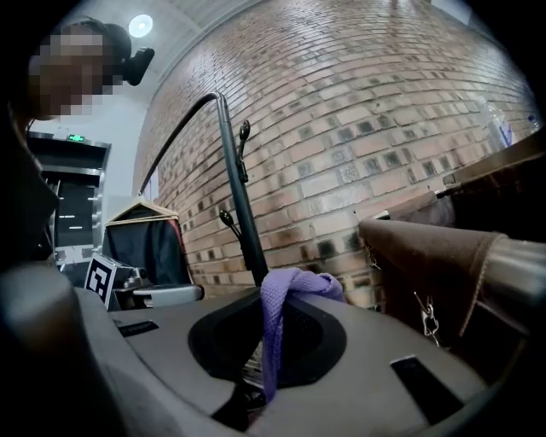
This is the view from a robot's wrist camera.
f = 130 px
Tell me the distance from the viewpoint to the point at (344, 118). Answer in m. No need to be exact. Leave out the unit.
0.32
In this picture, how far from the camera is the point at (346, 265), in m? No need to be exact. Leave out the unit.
0.34
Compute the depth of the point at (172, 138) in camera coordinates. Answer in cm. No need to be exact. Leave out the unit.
38
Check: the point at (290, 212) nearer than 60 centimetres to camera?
Yes
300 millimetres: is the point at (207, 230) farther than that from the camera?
Yes
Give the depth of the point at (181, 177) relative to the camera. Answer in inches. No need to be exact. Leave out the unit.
27
